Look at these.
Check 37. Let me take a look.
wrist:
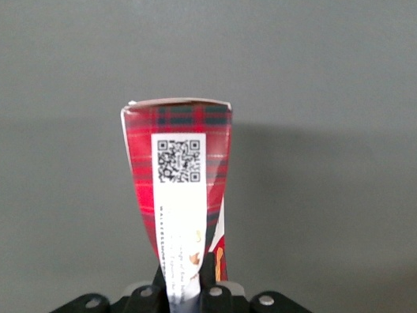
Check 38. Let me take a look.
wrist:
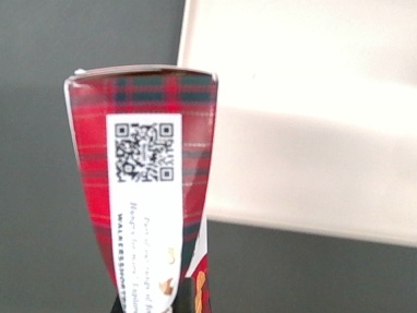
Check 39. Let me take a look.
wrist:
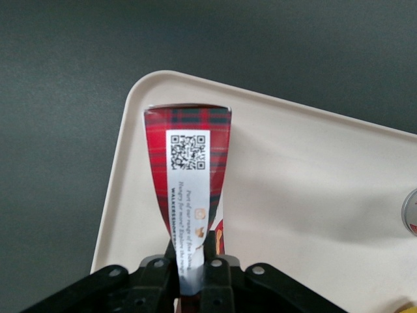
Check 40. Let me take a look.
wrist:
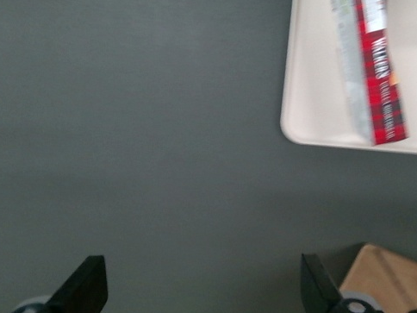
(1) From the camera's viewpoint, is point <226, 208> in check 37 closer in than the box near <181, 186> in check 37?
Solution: no
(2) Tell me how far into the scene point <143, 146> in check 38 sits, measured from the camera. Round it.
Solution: Point <143, 146> in check 38 has a depth from the camera of 11 cm.
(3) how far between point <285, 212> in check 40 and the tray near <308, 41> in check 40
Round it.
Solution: The vector from point <285, 212> in check 40 to the tray near <308, 41> in check 40 has a length of 26 cm.
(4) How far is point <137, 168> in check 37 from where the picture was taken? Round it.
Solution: The depth of point <137, 168> in check 37 is 11 cm.
